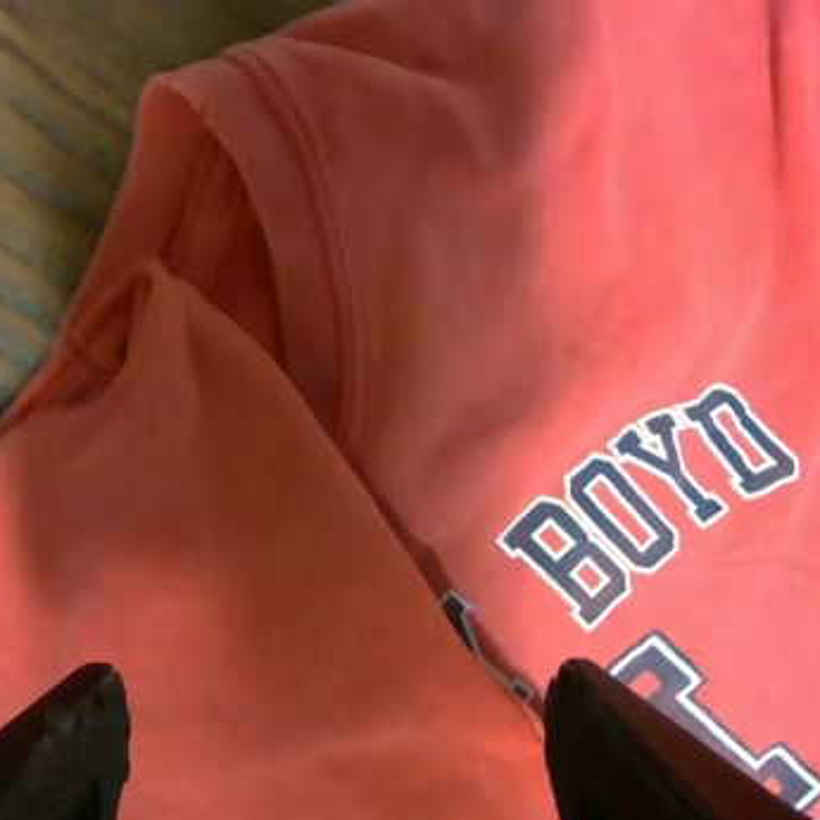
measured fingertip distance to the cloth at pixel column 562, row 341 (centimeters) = 14
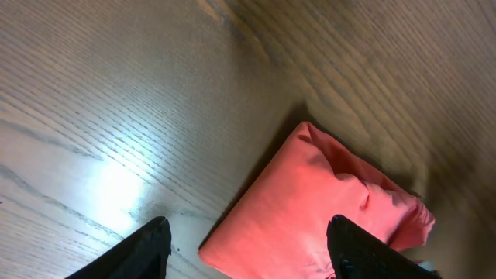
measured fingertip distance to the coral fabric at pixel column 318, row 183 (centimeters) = 17
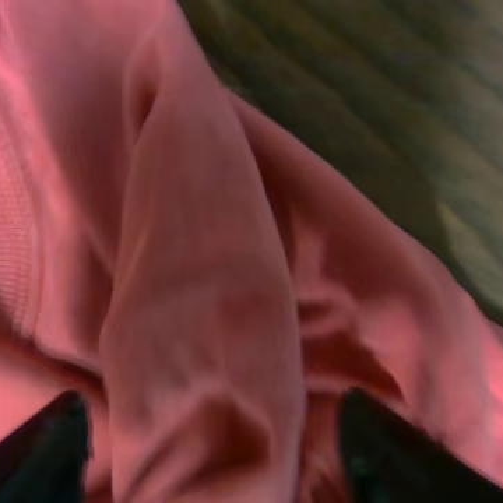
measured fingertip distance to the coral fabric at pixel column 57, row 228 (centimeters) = 6
